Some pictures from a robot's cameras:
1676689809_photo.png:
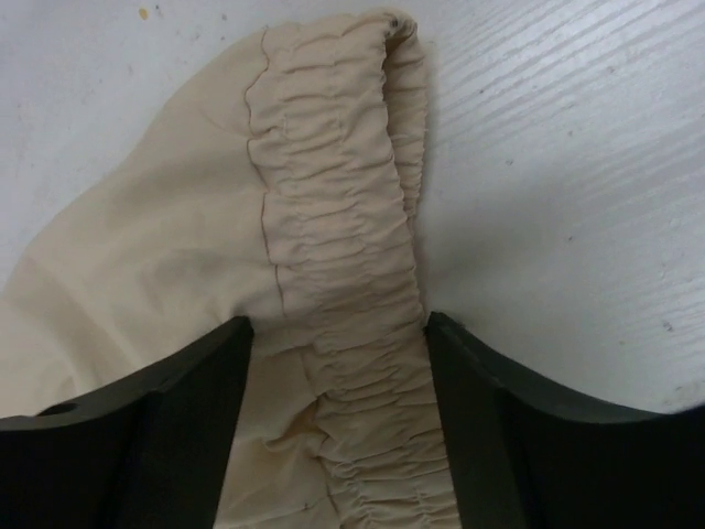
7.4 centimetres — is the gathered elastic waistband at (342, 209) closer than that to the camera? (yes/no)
No
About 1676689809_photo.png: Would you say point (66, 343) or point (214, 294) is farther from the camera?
Point (66, 343)
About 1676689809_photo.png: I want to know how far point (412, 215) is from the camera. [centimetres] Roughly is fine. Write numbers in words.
Fourteen centimetres
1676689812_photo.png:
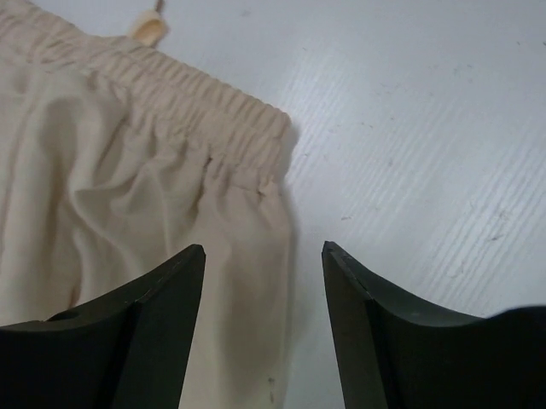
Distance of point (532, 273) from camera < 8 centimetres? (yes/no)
No
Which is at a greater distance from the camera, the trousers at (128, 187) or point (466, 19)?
The trousers at (128, 187)
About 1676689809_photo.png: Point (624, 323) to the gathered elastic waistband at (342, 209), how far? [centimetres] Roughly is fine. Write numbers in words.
Nine centimetres
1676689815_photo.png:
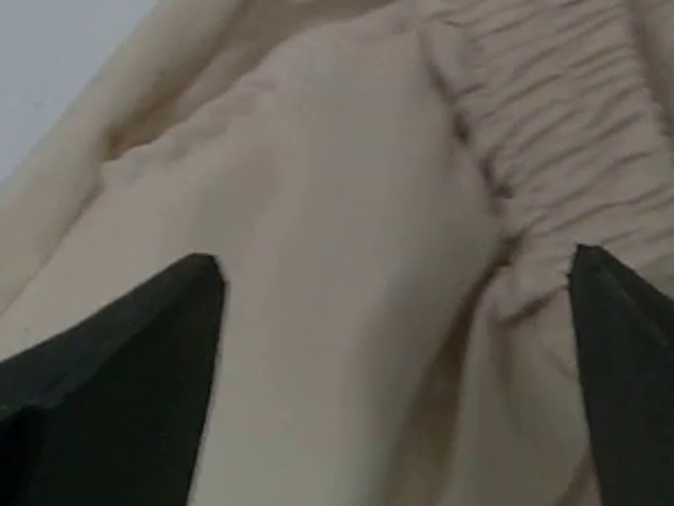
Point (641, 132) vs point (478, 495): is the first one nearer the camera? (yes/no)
Yes
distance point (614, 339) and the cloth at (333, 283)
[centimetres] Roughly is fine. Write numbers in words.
Nine centimetres
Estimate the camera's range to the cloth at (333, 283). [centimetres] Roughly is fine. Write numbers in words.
Twenty centimetres
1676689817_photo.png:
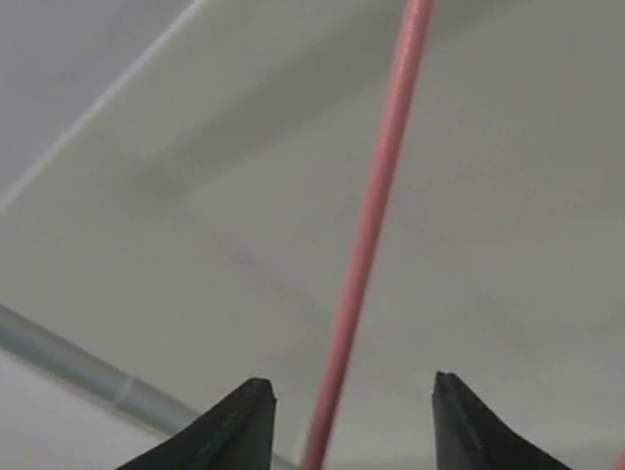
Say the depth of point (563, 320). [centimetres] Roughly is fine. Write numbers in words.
Forty-one centimetres
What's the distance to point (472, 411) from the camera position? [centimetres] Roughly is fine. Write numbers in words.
Eleven centimetres
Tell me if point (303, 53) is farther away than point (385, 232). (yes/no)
No
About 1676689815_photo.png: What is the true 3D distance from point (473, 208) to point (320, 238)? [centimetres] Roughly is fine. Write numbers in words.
Four centimetres
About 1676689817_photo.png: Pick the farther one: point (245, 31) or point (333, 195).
Point (333, 195)
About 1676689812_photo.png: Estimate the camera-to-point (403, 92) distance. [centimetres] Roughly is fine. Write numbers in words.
Eighteen centimetres
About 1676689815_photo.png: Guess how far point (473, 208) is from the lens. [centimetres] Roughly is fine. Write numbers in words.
Nineteen centimetres
